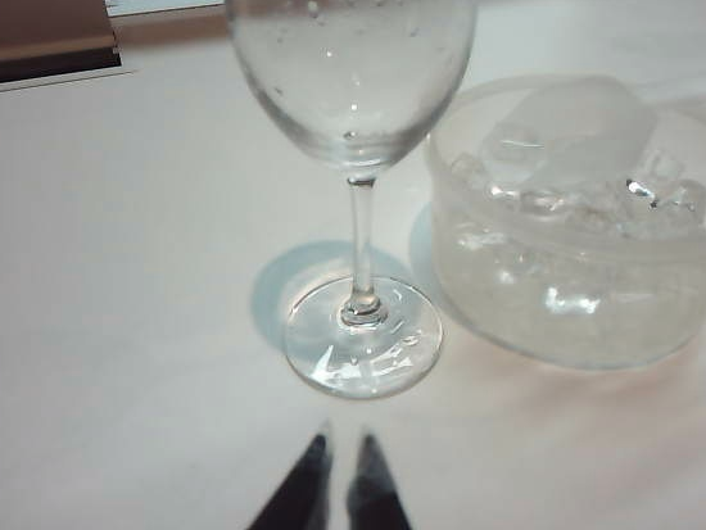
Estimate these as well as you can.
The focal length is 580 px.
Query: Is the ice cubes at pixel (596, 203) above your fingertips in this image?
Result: Yes.
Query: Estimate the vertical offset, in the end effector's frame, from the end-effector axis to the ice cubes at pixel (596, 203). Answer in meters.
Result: Go 0.065m down.
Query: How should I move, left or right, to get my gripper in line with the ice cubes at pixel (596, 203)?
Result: Should be right.
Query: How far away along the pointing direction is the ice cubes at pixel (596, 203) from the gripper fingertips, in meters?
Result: The ice cubes at pixel (596, 203) is 0.219m ahead.
